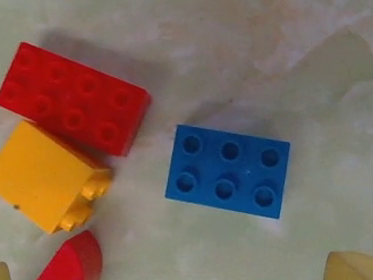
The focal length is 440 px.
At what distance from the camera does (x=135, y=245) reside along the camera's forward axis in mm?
207

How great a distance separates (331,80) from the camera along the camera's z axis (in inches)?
8.06

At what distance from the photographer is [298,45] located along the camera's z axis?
0.21 meters

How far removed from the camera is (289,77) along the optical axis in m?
0.21

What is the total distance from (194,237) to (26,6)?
0.14 meters

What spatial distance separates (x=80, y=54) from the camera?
0.21 m

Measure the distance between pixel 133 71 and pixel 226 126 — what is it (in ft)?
0.17

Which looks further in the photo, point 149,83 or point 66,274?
point 149,83

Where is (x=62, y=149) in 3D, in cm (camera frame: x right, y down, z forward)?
(-5.1, 0.4, 17.9)

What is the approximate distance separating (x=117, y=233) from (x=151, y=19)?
0.10 metres

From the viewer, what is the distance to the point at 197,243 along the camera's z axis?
0.20 metres

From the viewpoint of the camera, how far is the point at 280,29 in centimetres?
20.7

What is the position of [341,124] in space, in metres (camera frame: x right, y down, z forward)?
(0.070, -0.007, 0.203)

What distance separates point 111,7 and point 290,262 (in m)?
0.15

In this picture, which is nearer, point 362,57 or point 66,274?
point 66,274

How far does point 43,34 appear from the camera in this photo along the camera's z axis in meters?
0.21
